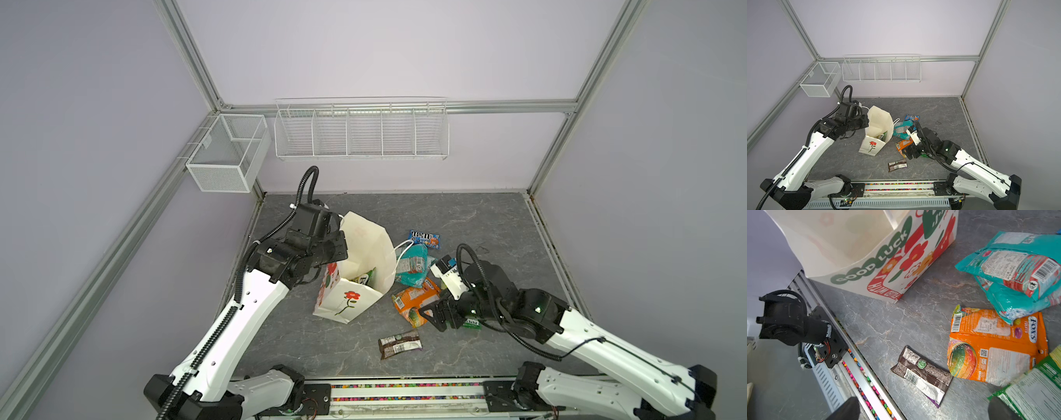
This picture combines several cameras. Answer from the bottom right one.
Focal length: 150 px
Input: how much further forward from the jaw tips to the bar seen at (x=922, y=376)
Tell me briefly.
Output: Estimated 14.1 centimetres.
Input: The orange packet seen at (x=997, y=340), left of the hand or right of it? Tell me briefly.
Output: Right, judging by the image.
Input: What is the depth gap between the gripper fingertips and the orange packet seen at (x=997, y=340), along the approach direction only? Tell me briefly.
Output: Approximately 13.7 centimetres.
